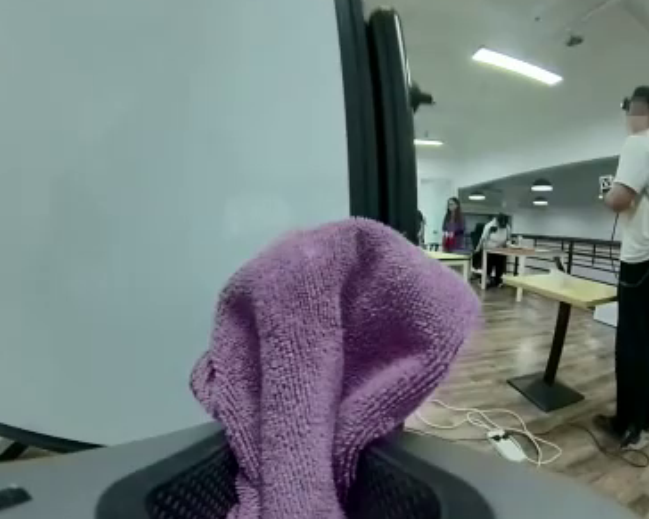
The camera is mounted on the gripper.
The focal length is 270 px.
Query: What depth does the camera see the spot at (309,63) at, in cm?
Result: 15.8 centimetres.
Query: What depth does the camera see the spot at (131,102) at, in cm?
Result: 14.7 centimetres.
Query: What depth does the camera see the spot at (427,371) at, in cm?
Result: 7.9 centimetres.
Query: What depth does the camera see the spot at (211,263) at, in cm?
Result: 16.4 centimetres.
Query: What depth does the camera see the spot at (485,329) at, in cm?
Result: 271.4 centimetres.
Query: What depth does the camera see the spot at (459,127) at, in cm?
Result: 466.9 centimetres.
